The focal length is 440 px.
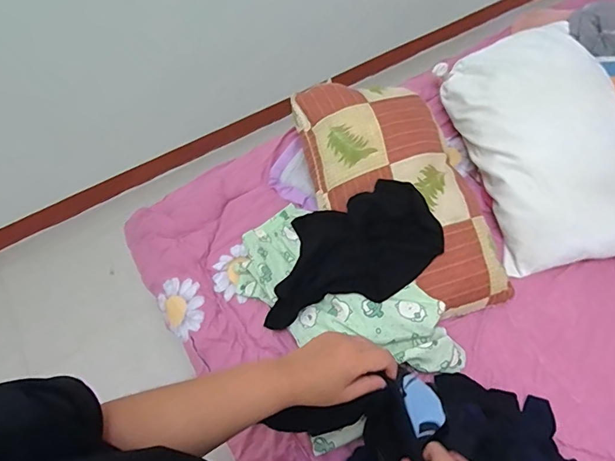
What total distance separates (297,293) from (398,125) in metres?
0.431

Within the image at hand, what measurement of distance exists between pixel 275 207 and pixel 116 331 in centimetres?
88.0

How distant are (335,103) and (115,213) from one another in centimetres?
105.9

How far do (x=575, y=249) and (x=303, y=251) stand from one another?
574 millimetres

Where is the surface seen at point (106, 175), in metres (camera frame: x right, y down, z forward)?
(-0.750, -0.205, 1.667)

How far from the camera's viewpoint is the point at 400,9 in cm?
178.2

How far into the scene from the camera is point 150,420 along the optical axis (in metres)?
0.408

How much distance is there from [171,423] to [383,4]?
176.5cm

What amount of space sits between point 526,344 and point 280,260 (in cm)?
53.6

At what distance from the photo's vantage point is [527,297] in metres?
0.925

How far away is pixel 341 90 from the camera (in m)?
1.019

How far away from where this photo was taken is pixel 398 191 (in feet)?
2.893

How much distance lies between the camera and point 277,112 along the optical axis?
1.861 m

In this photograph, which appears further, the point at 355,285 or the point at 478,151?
the point at 478,151

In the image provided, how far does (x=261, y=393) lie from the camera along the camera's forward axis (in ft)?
1.419

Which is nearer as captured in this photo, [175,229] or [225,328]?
[225,328]

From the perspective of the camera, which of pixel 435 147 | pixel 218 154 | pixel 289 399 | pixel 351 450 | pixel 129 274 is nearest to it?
pixel 289 399

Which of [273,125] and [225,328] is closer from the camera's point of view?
[225,328]

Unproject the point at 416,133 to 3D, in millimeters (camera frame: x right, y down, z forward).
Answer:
(241, -214, 969)

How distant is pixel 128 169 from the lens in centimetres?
167.3

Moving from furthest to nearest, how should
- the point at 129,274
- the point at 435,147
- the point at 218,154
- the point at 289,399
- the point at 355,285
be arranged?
the point at 218,154 → the point at 129,274 → the point at 435,147 → the point at 355,285 → the point at 289,399

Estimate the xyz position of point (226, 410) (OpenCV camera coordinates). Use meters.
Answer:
(-0.078, 0.173, 0.425)

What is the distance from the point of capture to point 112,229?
1.618 metres
